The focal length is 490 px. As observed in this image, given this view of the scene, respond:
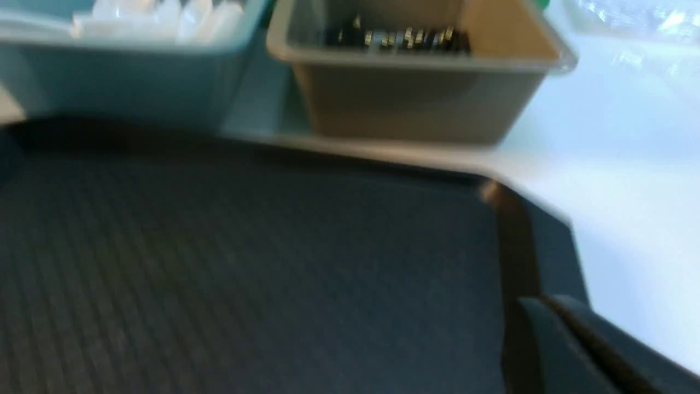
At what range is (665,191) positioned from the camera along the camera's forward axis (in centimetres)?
40.3

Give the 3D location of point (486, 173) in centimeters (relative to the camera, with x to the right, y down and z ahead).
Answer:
(9.6, -2.5, 37.8)

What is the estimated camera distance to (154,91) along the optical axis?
367 millimetres

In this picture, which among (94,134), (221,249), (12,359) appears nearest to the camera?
(12,359)

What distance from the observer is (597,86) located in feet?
1.790

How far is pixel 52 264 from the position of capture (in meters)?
0.292

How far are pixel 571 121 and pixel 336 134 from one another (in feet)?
0.774

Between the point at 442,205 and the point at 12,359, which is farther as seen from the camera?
the point at 442,205

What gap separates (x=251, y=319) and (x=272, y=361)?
29 millimetres

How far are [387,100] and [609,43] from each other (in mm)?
421

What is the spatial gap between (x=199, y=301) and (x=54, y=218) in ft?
0.404

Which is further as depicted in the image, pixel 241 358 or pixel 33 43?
pixel 33 43

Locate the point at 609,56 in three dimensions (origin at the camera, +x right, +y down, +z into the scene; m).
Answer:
(0.308, -0.185, 0.616)

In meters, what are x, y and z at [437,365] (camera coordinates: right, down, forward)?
(0.040, 0.083, 0.259)

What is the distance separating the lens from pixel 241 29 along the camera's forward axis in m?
0.391

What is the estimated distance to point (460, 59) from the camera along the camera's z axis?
1.145 feet

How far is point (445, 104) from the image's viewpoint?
38.5cm

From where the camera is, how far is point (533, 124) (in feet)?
1.550

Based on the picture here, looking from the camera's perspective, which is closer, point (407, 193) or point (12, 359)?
point (12, 359)

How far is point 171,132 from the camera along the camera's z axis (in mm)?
391

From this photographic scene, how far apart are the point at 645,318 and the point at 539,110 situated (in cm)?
25.5

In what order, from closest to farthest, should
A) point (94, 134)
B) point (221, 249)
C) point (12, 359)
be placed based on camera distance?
point (12, 359)
point (221, 249)
point (94, 134)

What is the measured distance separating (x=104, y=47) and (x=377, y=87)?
0.614ft
